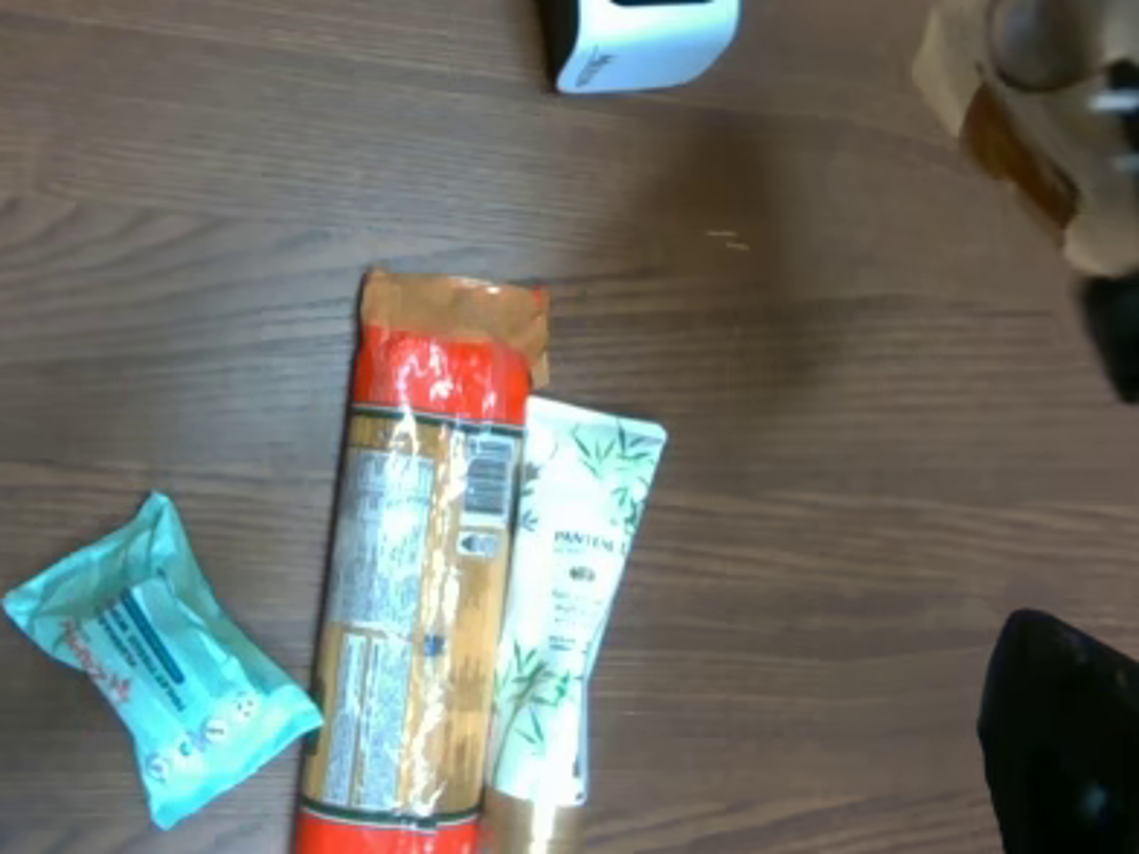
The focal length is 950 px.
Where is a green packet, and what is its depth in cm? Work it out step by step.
Location: (120, 617)
Edges: (84, 551), (244, 776)
Span in the image = sqrt((244 - 84)^2 + (776 - 551)^2) = 276 px
Real span ≈ 12.3 cm
Depth = focal length * real span / span in the image = 950 * 12.3 / 276 = 42.3 cm
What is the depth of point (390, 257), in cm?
48.8
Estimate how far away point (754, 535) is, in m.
0.521
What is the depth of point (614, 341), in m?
0.513
